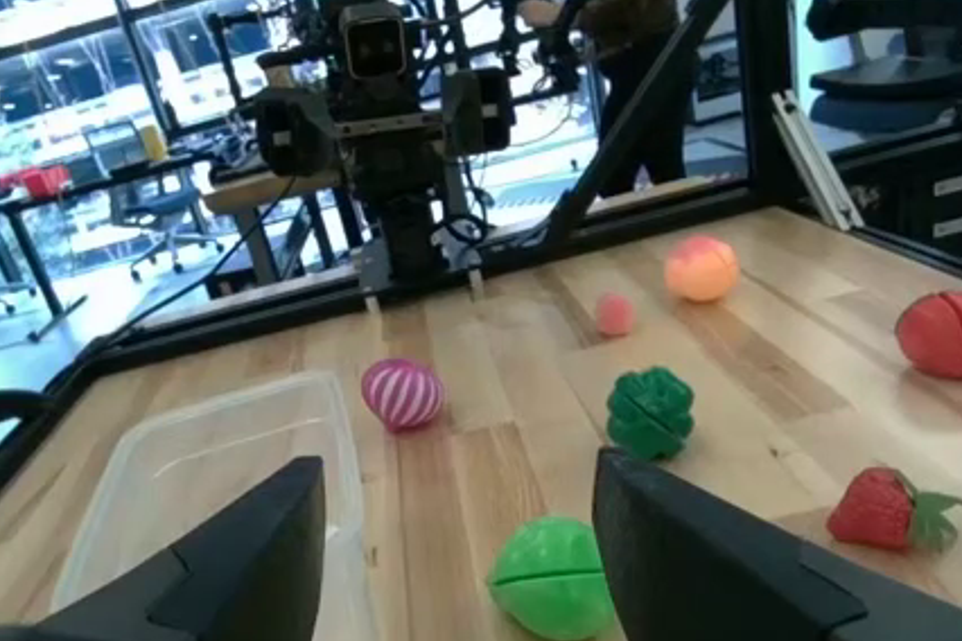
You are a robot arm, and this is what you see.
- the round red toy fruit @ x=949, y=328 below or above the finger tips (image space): Above
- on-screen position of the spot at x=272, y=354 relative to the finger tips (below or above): Above
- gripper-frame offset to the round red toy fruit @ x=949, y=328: Right 291 mm / down 62 mm / forward 276 mm
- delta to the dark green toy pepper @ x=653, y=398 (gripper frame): Right 130 mm / down 97 mm / forward 261 mm
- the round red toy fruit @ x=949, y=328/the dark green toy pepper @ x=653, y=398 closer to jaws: The dark green toy pepper
